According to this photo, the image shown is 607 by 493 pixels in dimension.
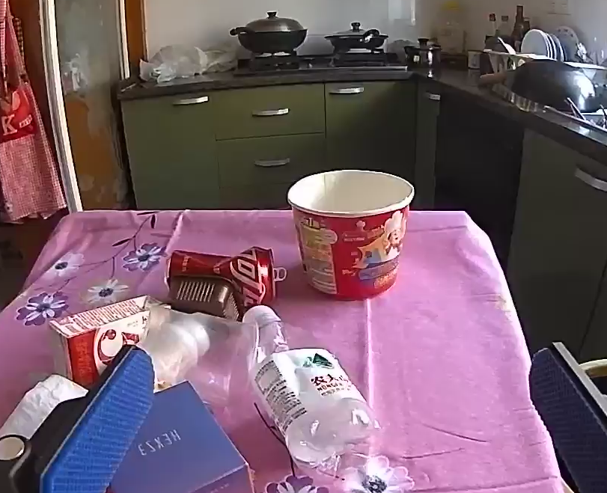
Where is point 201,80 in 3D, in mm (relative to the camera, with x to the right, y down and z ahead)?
(-440, -699, 1839)

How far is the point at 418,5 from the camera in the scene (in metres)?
2.159

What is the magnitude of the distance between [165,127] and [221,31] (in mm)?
683

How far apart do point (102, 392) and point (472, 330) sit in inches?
15.73

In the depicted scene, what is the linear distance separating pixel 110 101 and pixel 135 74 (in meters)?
0.349

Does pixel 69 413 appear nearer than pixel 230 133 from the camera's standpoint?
Yes

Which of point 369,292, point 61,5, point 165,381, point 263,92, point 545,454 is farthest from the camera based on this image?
point 263,92

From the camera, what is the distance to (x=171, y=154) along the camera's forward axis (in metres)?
1.896

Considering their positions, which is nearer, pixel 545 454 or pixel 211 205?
pixel 545 454

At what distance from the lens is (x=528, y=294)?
3.695 feet

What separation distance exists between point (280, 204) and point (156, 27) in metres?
1.151

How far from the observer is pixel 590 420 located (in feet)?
0.237

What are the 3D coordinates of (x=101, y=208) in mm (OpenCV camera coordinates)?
(-769, -138, 1631)

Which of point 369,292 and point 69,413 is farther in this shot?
point 369,292

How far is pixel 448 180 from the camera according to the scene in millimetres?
1620

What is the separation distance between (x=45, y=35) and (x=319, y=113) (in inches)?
44.96

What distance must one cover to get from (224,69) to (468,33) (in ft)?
4.224

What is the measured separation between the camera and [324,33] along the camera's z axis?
86.16 inches

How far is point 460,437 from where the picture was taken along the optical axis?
0.313m

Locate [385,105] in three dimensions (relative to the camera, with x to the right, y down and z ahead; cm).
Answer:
(34.7, -60.1, 187.7)

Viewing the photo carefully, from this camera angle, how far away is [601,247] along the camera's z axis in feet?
2.628

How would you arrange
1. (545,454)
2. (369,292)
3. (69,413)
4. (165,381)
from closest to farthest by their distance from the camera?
(69,413)
(545,454)
(165,381)
(369,292)

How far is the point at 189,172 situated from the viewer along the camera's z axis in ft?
6.356
